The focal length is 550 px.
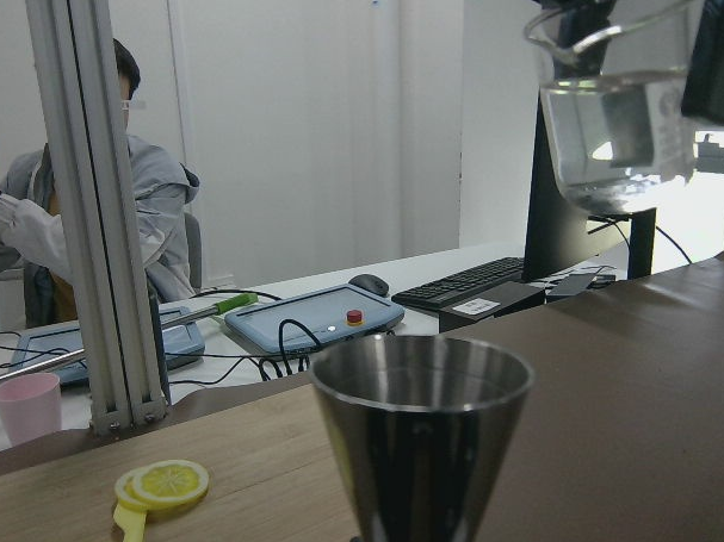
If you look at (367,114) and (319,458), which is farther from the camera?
(367,114)

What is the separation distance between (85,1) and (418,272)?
107.2cm

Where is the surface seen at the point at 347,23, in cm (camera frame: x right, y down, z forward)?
(-6.8, -119.1, 265.9)

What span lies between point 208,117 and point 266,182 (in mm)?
394

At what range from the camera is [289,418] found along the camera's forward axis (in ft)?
1.775

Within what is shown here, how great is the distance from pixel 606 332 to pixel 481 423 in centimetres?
68.5

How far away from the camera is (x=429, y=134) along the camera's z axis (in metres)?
2.438

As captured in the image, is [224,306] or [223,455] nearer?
[223,455]

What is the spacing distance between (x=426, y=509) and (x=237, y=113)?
2549 mm

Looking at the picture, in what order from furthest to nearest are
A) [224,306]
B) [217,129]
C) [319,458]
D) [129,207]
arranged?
[217,129] → [224,306] → [129,207] → [319,458]

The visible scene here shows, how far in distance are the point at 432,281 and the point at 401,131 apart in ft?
4.786

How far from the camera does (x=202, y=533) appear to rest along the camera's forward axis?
0.394 m

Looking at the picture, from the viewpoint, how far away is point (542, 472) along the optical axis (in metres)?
0.472

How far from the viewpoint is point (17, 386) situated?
72.0 cm

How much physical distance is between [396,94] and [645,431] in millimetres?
2223

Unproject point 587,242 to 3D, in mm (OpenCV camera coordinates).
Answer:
(418, -53, 1024)

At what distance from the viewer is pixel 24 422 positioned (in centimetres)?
68.6

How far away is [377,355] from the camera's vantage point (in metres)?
0.219

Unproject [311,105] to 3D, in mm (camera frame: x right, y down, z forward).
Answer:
(-241, -800, 2679)

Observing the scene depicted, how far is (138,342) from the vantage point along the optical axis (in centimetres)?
54.1

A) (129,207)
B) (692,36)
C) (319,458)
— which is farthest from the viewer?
(129,207)

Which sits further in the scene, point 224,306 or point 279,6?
point 279,6

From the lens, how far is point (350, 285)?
123.6cm
